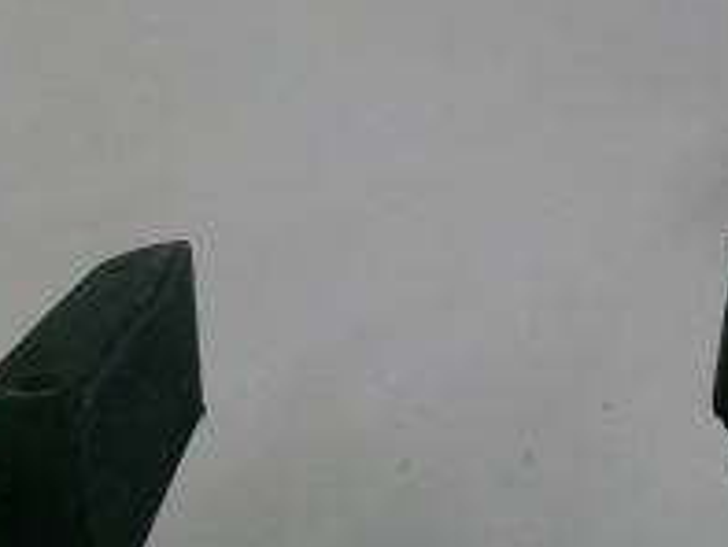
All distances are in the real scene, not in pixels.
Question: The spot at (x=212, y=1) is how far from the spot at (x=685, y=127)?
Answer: 18.2cm

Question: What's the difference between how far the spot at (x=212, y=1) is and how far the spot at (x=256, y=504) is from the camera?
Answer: 12.8cm

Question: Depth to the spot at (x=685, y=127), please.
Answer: 27.1cm

